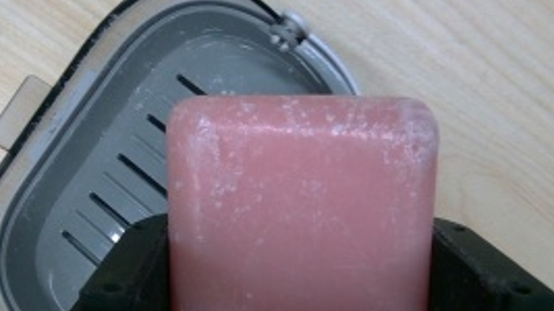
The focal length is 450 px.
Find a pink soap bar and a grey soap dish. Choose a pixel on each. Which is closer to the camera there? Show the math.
Pink soap bar: pixel (301, 183), depth ≈ 7.8 cm
Grey soap dish: pixel (191, 38), depth ≈ 14.8 cm
Depths: 7.8 < 14.8
Answer: pink soap bar
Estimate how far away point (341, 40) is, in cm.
17.6
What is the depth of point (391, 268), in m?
0.08
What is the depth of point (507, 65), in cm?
18.0
